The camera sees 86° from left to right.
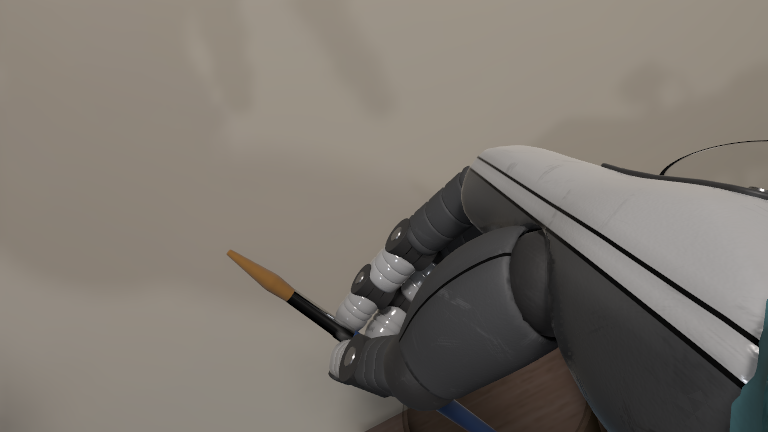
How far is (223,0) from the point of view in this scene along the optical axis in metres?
0.251

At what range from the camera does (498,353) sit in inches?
3.41

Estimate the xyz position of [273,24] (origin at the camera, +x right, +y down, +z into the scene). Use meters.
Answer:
(-0.070, -0.121, 0.260)

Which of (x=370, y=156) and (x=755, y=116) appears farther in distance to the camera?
(x=755, y=116)

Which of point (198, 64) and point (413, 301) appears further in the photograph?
point (198, 64)

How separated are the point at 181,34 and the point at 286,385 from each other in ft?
0.869

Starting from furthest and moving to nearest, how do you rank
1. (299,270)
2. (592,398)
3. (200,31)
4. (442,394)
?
(299,270) → (200,31) → (442,394) → (592,398)

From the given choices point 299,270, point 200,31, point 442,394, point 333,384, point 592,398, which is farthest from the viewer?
point 333,384

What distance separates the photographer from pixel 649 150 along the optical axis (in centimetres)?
33.8

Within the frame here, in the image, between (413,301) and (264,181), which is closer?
(413,301)

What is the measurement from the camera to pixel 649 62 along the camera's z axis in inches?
12.44

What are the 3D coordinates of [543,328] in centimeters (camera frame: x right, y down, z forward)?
(3.2, 2.2, 8.2)

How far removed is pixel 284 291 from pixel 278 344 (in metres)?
0.183

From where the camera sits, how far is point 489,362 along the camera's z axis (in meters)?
0.089

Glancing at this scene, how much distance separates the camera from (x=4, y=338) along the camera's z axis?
0.926ft

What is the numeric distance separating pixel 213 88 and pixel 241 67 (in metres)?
0.022

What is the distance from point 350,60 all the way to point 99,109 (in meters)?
0.159

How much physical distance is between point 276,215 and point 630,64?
0.945 ft

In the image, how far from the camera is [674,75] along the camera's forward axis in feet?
1.060

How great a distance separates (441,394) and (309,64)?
23.0 centimetres

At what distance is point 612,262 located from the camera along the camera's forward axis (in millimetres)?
64

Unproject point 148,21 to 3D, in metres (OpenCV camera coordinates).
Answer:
(-0.141, -0.116, 0.247)

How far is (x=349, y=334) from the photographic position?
0.168 meters
